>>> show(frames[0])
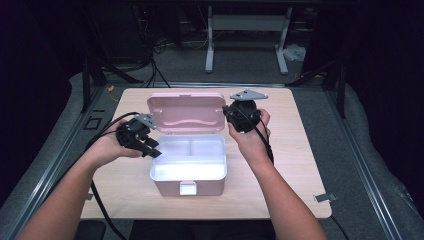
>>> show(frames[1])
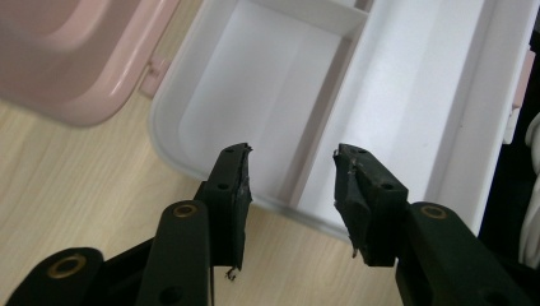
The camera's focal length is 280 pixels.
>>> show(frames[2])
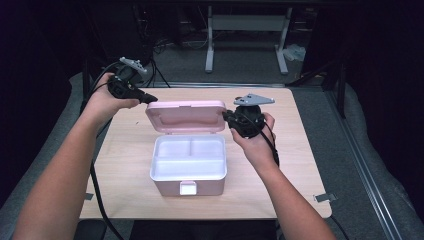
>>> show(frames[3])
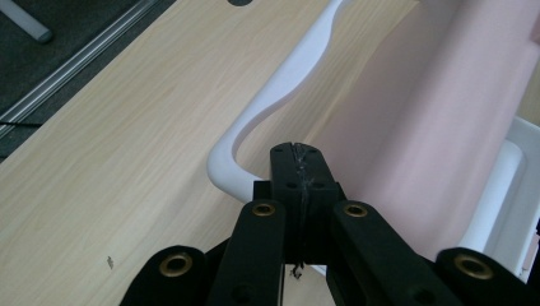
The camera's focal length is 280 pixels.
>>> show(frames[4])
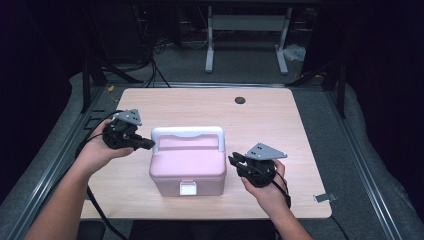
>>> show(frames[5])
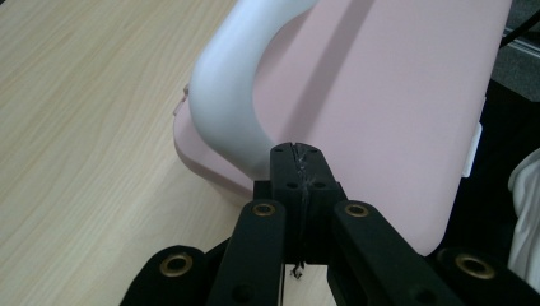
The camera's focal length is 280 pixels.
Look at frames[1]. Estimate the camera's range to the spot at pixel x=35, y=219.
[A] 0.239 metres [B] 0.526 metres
A
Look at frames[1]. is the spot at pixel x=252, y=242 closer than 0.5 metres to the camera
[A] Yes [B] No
A
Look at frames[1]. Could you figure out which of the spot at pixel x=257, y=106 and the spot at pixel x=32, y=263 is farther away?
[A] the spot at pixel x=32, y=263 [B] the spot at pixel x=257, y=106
A
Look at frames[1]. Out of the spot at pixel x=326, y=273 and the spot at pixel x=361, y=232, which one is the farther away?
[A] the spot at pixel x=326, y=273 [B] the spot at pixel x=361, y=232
A
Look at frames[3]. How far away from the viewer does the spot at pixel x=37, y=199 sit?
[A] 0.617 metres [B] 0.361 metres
B
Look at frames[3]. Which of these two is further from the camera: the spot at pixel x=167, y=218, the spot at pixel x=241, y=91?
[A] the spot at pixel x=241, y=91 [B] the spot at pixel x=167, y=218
A
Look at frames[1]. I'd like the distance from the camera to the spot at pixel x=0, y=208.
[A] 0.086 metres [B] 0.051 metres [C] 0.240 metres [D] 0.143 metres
C
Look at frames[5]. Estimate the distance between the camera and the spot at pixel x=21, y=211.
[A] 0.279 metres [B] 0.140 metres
A
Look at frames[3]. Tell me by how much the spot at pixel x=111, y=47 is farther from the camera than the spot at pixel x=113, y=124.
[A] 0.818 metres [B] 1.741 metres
A
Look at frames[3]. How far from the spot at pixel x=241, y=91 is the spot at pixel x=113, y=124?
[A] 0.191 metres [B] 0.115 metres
A
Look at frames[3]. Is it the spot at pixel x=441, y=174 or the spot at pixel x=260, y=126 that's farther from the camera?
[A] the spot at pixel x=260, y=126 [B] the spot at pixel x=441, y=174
A
